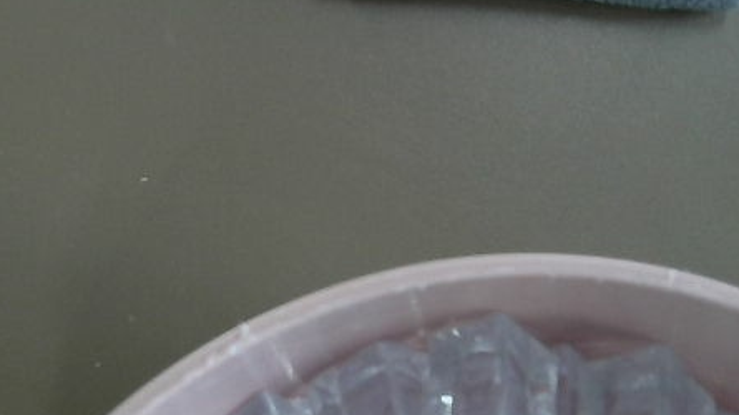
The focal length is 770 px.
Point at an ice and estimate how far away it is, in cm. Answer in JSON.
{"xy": [497, 375], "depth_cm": 15.2}
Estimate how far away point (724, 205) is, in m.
0.226
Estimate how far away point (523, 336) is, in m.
0.151
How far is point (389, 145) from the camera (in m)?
0.226
